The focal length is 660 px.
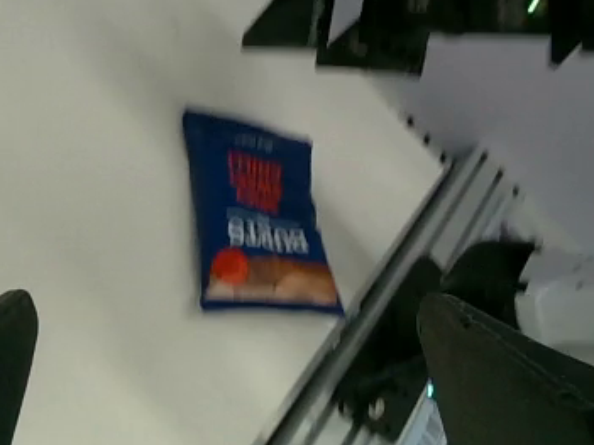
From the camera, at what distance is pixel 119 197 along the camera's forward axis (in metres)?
0.53

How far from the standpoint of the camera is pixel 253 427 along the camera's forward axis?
51.7 centimetres

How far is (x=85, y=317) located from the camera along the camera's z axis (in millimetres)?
473

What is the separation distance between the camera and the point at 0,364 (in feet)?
0.39

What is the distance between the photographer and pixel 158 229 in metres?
0.54

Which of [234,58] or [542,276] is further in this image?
[234,58]

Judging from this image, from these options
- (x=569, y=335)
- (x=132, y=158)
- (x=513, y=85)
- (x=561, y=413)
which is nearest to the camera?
(x=561, y=413)

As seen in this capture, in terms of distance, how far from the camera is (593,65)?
72.2 cm

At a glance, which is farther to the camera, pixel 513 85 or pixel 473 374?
pixel 513 85

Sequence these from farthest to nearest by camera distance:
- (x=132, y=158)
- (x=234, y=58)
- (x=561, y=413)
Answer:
(x=234, y=58), (x=132, y=158), (x=561, y=413)

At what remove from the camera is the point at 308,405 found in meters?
0.56

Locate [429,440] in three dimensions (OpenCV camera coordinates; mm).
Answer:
(120, 200, 615)

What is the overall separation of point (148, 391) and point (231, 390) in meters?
0.07

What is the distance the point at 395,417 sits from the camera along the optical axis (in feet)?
1.94

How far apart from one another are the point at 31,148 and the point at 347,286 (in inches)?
12.21

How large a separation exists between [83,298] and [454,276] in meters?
0.30

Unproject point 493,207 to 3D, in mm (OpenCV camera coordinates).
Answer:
(234, -18, 815)

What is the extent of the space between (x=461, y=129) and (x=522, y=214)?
0.424 ft

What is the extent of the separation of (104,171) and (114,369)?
0.529 feet

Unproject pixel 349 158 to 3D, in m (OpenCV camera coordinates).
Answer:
(0.054, -0.068, 0.702)

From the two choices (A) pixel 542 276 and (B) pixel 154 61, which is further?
(B) pixel 154 61

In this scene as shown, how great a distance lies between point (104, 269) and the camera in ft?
1.62

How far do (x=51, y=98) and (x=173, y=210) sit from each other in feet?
0.45
